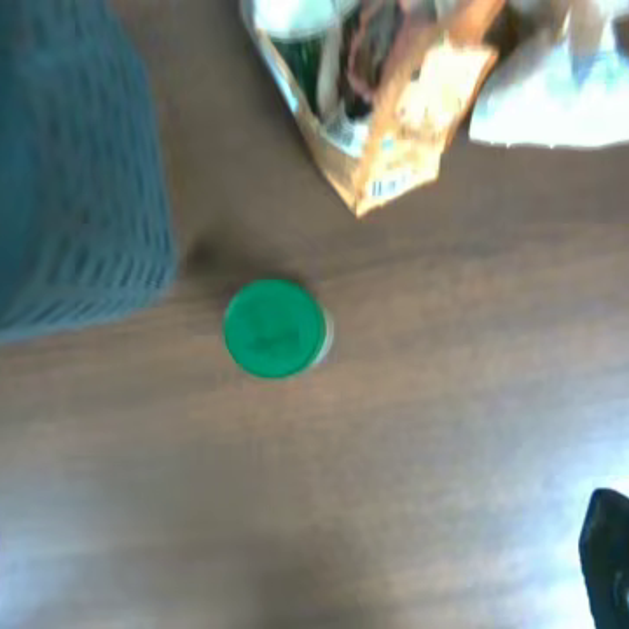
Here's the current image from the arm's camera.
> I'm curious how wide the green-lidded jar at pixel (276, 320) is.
7.2 cm
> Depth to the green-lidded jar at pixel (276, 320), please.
37.1 cm
